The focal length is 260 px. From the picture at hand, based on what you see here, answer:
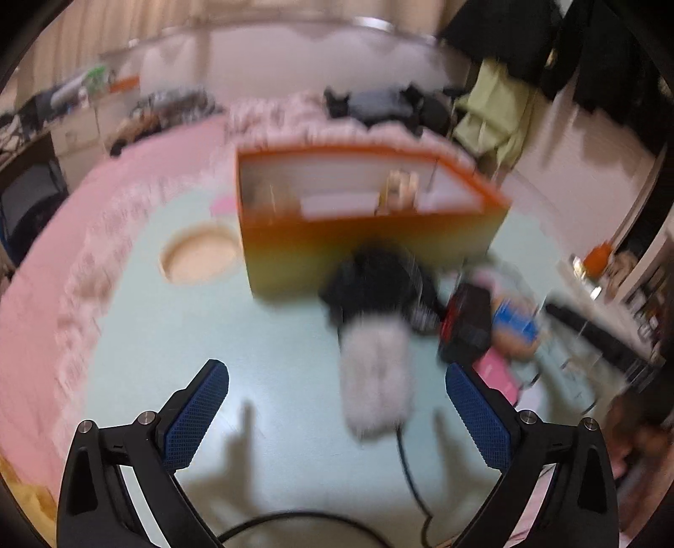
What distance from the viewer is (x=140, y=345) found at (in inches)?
5.38

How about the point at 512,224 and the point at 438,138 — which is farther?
the point at 438,138

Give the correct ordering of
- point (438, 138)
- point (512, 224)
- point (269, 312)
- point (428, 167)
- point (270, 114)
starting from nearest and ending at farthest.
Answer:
point (269, 312), point (428, 167), point (512, 224), point (270, 114), point (438, 138)

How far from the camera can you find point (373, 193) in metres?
0.286

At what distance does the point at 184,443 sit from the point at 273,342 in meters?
0.096

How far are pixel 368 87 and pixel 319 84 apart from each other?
25.4 cm

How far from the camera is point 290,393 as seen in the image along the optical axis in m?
0.137

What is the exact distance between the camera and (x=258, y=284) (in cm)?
17.5

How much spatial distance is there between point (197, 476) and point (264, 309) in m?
0.118

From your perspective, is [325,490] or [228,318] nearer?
[325,490]

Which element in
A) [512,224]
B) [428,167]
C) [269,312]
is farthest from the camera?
[512,224]

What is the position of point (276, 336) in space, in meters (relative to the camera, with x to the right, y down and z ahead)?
(-0.038, 0.032, 0.160)

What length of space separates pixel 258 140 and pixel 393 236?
0.632 m

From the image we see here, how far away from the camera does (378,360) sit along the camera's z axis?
116mm

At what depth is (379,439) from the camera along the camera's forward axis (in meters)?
0.124

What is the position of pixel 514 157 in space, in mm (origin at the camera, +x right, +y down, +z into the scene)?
(765, -553, 816)

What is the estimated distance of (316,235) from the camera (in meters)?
0.157

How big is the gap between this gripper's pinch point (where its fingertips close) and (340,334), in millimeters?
33

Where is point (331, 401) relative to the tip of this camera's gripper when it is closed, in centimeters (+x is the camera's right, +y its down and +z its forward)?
(-0.3, 3.1, 0.6)

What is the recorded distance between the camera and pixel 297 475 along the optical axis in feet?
0.348

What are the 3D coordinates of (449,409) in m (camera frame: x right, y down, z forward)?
(0.071, 0.077, 0.138)

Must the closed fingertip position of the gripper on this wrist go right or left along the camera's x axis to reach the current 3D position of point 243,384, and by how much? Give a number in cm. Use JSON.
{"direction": "left", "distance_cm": 5.3}

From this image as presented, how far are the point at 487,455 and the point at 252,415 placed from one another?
116 mm

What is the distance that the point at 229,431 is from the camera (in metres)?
0.116

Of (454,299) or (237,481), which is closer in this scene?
(237,481)

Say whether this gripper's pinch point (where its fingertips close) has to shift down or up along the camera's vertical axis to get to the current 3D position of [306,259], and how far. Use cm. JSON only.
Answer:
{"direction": "up", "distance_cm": 5.2}

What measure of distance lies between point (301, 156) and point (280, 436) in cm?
23.8
